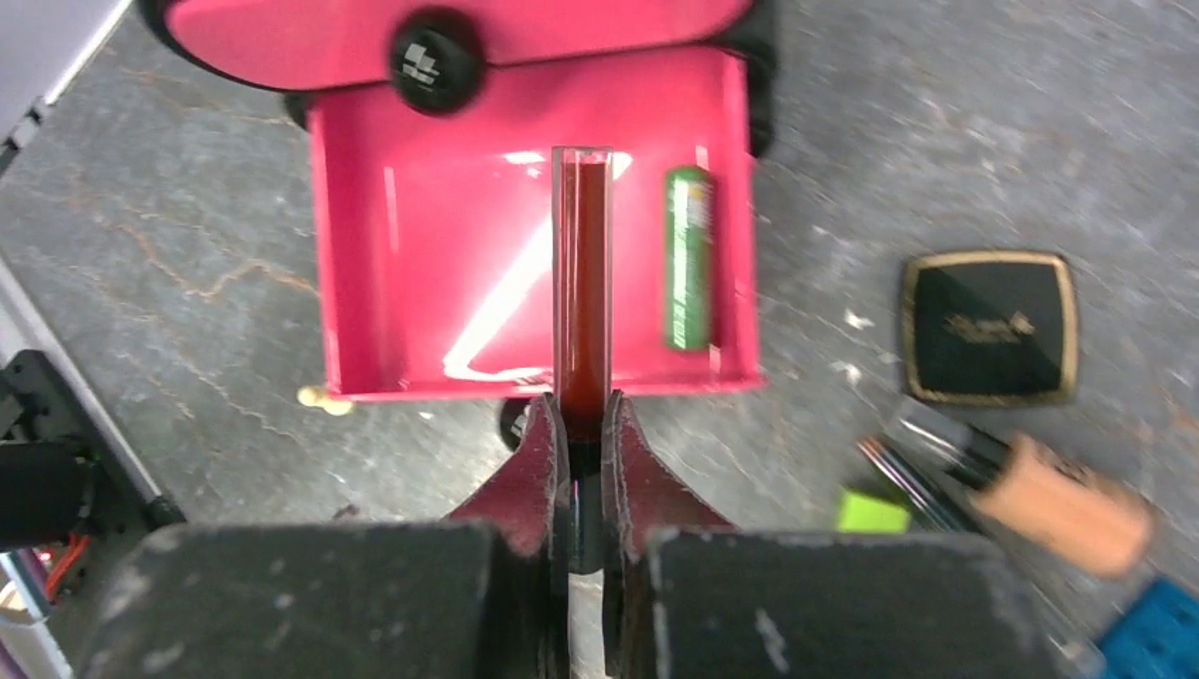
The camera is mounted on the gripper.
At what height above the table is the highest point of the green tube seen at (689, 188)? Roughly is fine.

86 mm

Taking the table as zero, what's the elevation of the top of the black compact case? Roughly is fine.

19 mm

